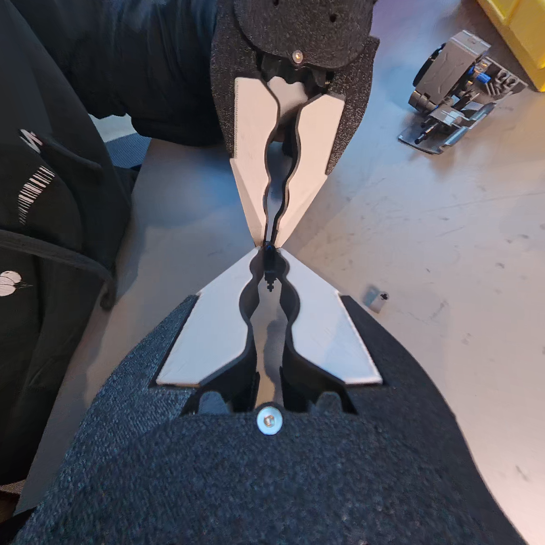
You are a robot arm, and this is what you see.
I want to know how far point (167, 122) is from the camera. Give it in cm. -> 27.6 cm
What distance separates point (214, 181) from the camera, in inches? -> 9.9 in
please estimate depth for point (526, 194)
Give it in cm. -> 16.6 cm
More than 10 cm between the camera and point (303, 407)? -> Yes
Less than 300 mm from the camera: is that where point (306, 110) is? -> Yes
